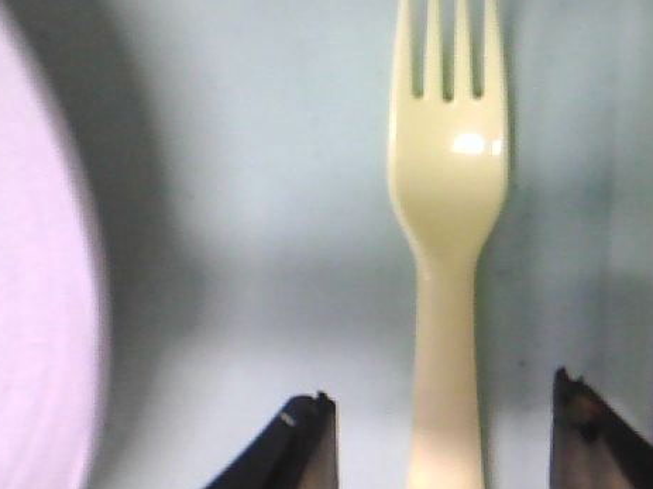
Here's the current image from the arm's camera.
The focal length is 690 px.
Determine whether the plate seen at x=41, y=314 is within 5 in of the end-effector fingertips. Return a boolean.

True

